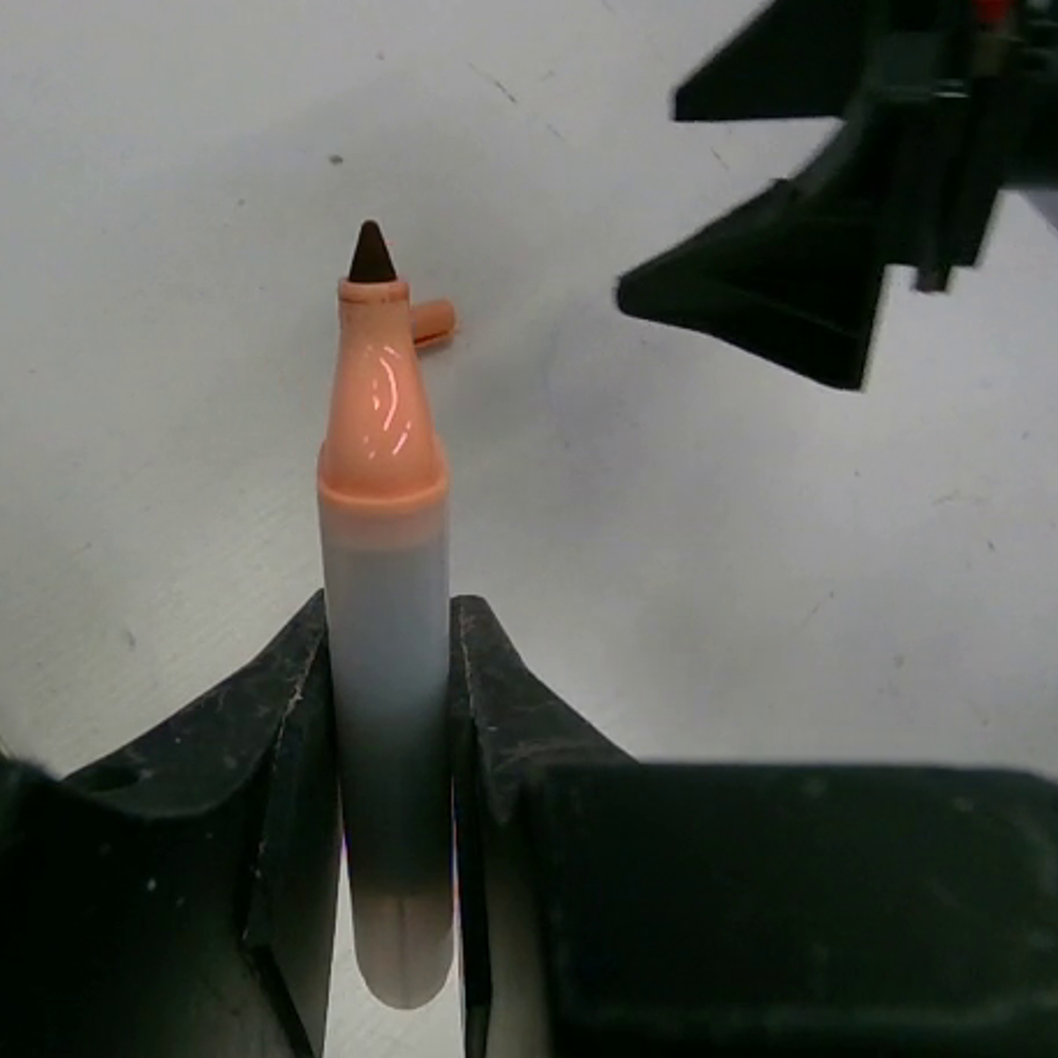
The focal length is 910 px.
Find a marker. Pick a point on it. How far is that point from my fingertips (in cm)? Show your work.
Where the fingertips would meet: at (403, 615), depth ~ 14.9 cm
Marker: at (385, 471), depth ~ 9.9 cm
Ahead = object depth - fingertip depth = 9.9 - 14.9 = -5.0 cm
Right of the fingertips ~ 0.0 cm
Down from the fingertips ~ -2.1 cm
Straight-line distance = sqrt(ahead**2 + right**2 + down**2) = sqrt((-5.0)**2 + 0.0**2 + (-2.1)**2) = 5.4 cm
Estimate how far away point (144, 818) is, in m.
0.042
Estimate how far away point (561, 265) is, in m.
0.467
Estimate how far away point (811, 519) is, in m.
0.466
